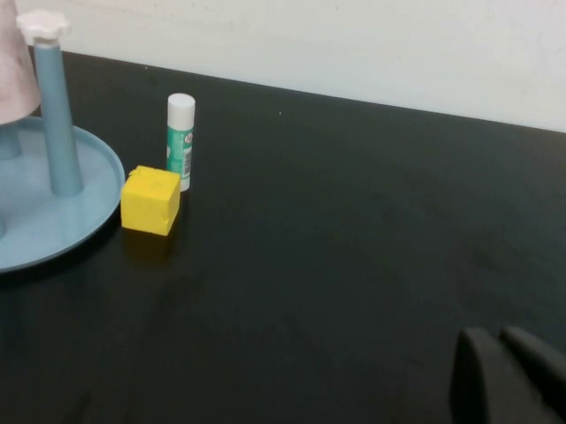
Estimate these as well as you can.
If you measured from the camera, would point <153, 138> or the cup located at <13, 71> be closer? the cup located at <13, 71>
If you measured from the camera, would point <336, 36> or point <143, 282> be closer? point <143, 282>
If you measured from the camera, would point <233, 236> or point <99, 120> be closer? point <233, 236>
If you measured from the camera, would point <444, 117> or point <145, 101> be closer? point <145, 101>
Judging from the image, how far is point <143, 282> from the cup located at <13, 71>? about 17.0 cm
Tell me how far it is between point <153, 138> and point <99, 120>. about 5.5 cm
